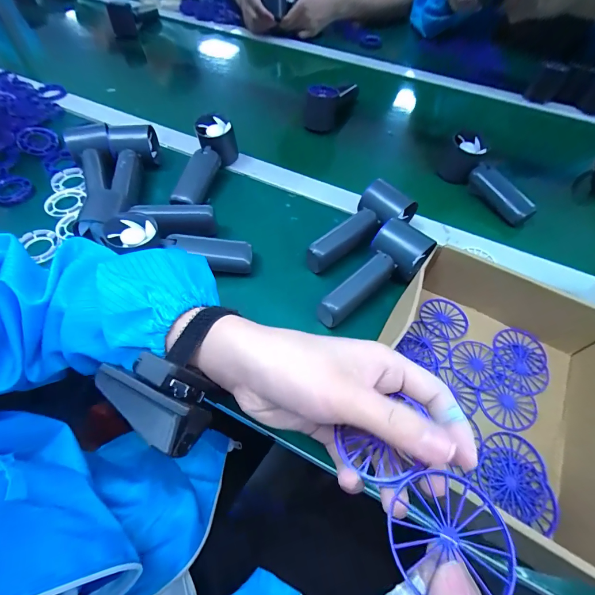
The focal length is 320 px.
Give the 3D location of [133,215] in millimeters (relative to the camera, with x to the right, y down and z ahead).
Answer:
(-178, -89, 351)

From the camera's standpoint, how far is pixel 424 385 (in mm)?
181

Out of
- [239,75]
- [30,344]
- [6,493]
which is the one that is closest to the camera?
[6,493]

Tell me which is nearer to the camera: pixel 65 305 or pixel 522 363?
pixel 65 305

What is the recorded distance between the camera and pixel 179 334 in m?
0.205

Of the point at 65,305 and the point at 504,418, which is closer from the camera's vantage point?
the point at 65,305

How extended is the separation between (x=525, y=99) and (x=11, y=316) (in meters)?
0.891

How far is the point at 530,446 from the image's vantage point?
0.278m

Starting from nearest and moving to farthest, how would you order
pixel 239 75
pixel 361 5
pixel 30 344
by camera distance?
1. pixel 30 344
2. pixel 361 5
3. pixel 239 75

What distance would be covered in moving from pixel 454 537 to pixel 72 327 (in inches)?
10.44

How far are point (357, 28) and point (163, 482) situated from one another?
3.631ft

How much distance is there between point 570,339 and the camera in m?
0.321

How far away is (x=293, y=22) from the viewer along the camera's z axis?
765mm

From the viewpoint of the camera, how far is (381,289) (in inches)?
14.36

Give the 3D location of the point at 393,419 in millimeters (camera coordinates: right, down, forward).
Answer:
(45, 57, 151)

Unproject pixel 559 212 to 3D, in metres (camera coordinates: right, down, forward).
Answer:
(0.453, -0.147, 0.559)

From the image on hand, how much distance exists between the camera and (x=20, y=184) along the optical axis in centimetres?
44.8

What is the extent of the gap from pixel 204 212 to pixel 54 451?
0.269m

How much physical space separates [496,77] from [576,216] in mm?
544

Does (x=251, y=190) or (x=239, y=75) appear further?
(x=239, y=75)

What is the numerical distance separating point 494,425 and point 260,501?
2.102 ft

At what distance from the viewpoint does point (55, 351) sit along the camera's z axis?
0.249 meters

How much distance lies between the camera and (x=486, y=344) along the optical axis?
33.2 centimetres
